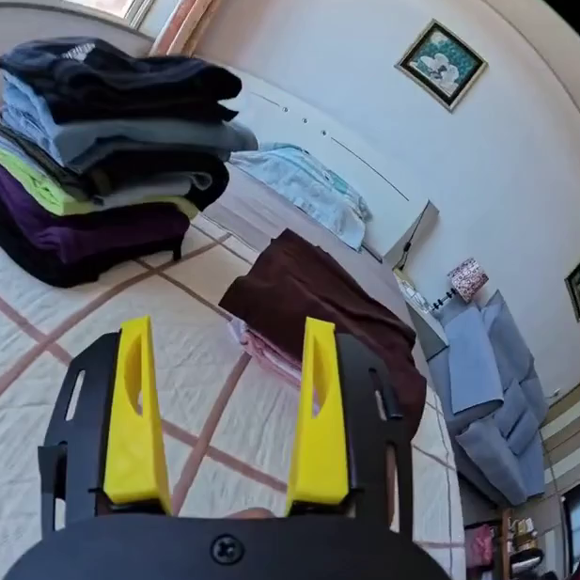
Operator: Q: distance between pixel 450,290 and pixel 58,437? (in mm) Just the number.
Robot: 2209
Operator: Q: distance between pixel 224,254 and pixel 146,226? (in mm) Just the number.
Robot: 187
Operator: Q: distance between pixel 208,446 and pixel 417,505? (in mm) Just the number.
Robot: 380
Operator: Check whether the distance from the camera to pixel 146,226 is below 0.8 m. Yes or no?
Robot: Yes.
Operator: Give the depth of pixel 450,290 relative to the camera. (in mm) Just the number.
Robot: 1847
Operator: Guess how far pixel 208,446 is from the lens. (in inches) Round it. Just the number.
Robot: 8
